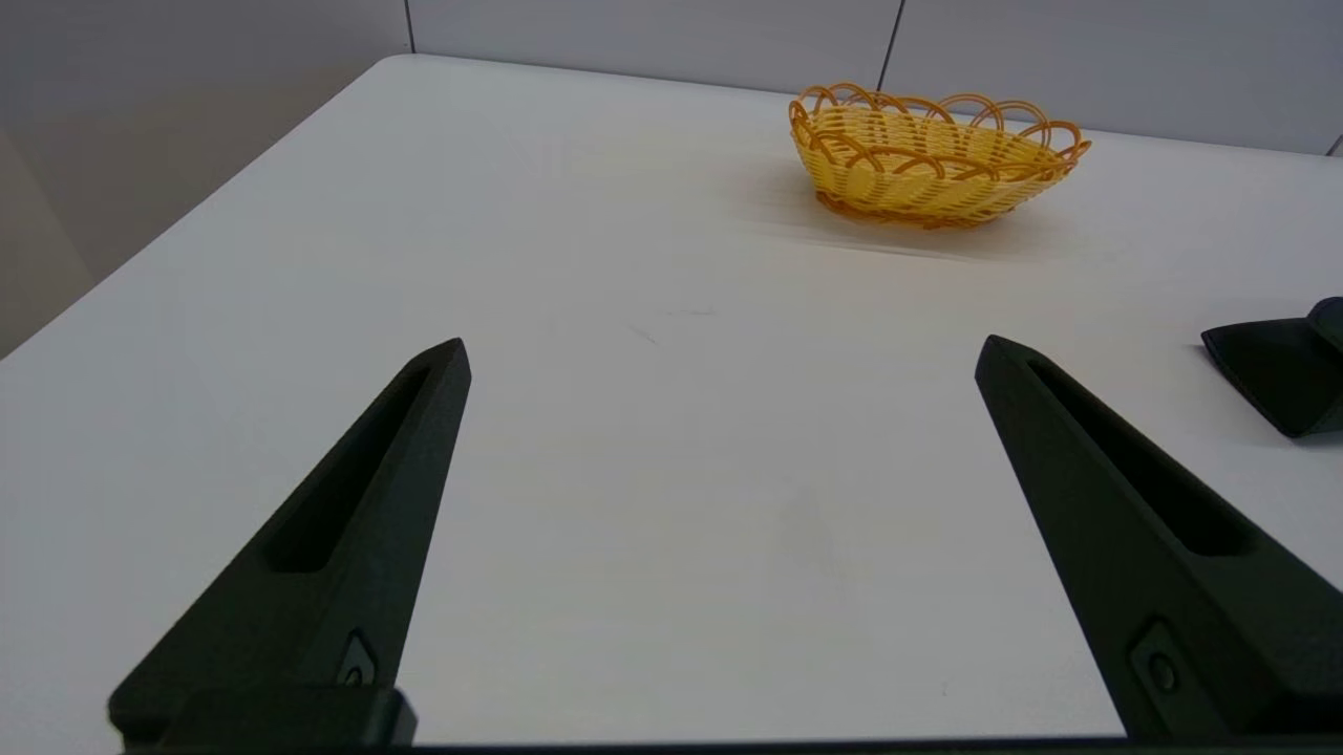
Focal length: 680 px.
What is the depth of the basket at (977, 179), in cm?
39.5
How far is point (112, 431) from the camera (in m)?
0.246
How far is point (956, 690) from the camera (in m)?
0.200
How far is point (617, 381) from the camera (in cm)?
29.0
